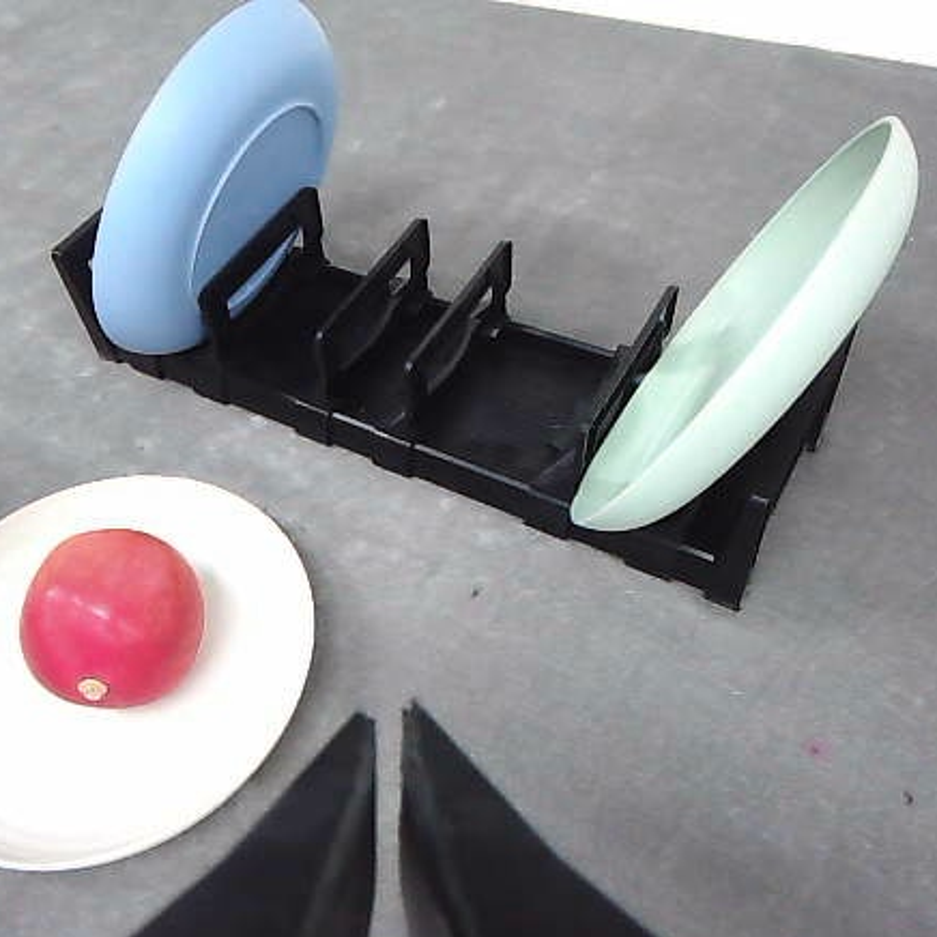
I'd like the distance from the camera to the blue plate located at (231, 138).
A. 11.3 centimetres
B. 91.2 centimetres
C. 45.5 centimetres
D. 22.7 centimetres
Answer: C
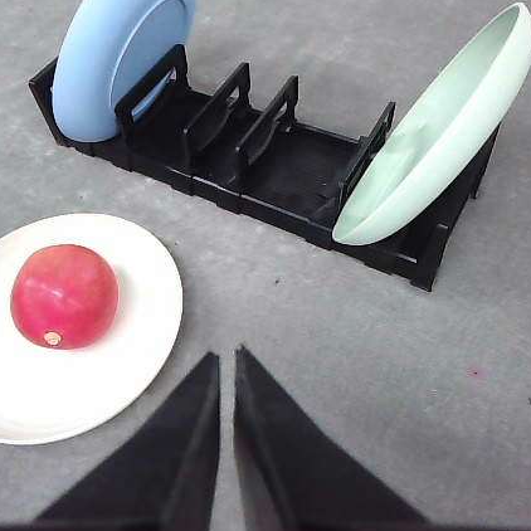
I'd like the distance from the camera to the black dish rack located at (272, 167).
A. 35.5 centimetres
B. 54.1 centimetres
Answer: B
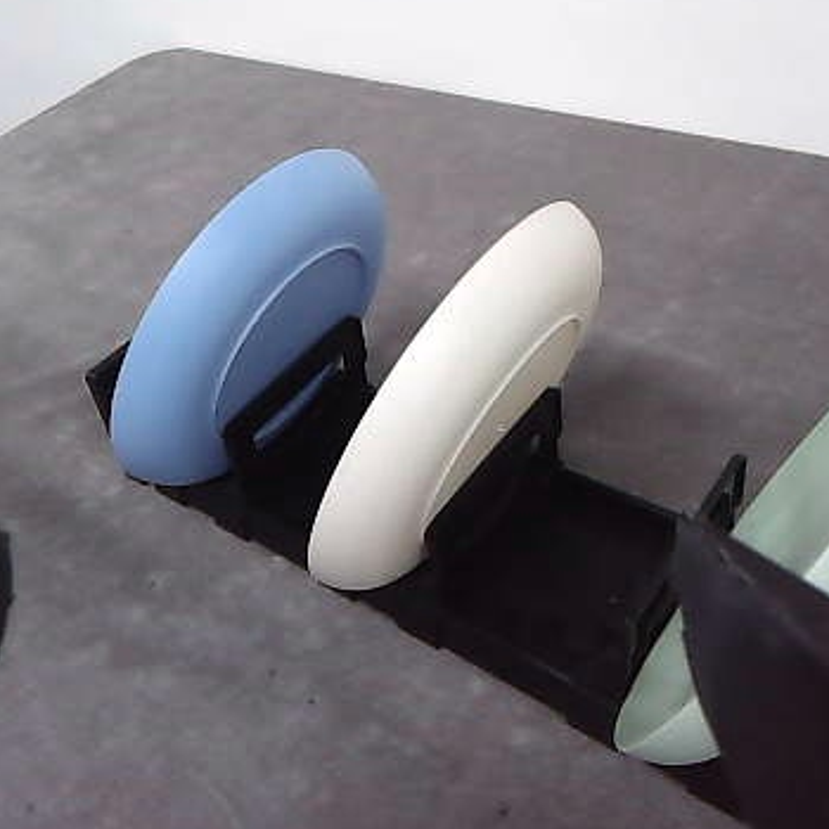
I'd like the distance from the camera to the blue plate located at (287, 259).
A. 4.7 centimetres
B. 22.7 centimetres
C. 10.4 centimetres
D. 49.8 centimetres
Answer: D
